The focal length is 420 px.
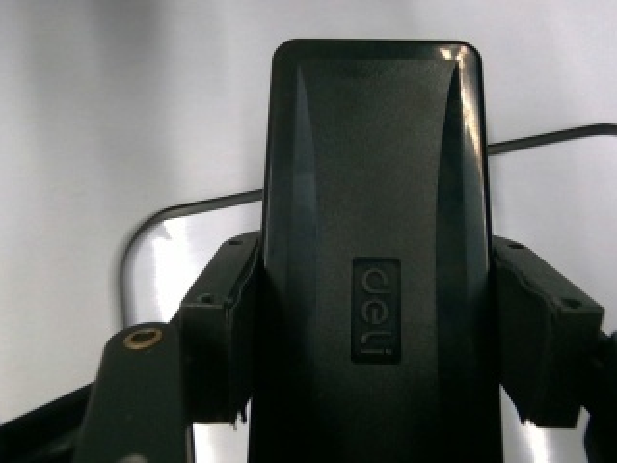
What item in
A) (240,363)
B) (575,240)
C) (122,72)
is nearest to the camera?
(240,363)

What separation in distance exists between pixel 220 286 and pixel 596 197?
11.1 cm

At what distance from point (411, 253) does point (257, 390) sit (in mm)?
38

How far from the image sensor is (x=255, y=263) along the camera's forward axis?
0.08 metres

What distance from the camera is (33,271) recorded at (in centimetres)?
12.5

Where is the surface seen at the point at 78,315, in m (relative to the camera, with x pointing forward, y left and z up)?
(0.121, 0.065, -0.024)

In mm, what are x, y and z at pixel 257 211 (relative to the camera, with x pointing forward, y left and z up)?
(122, 15, 6)

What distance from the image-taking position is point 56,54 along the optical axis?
139mm

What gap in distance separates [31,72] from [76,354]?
0.09m

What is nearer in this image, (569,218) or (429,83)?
(429,83)

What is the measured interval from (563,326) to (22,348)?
134mm

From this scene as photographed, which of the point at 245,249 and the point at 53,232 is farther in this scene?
the point at 53,232

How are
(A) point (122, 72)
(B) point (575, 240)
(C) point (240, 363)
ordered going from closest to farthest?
(C) point (240, 363), (B) point (575, 240), (A) point (122, 72)

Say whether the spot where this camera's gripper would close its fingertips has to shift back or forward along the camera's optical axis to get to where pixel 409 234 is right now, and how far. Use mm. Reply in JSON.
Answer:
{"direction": "back", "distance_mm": 32}

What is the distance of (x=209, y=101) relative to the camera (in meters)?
0.13

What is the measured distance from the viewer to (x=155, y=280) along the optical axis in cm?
11.9

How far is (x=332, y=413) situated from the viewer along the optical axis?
0.245ft

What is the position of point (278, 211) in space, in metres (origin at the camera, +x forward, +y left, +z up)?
(0.083, 0.006, 0.004)

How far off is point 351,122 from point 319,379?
0.164ft

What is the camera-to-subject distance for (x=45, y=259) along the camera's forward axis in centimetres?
12.5

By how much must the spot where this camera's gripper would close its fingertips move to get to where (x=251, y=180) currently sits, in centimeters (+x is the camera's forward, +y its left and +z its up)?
(1.5, 3.1, 2.2)

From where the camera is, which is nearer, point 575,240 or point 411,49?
point 411,49

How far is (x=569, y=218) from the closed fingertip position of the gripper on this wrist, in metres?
0.06

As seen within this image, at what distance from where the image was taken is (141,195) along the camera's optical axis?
0.419ft

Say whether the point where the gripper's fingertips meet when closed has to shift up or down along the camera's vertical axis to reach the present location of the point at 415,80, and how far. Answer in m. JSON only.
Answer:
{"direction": "up", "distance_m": 0.037}

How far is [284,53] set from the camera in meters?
0.09

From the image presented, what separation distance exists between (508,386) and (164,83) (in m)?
0.13
